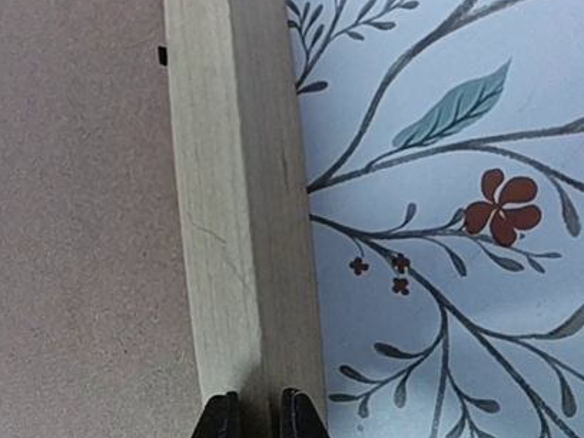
Input: Align with the brown board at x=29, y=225: left or right?
Output: left
Input: How far forward until the jaws are level with the brown board?
Output: around 2.8 inches
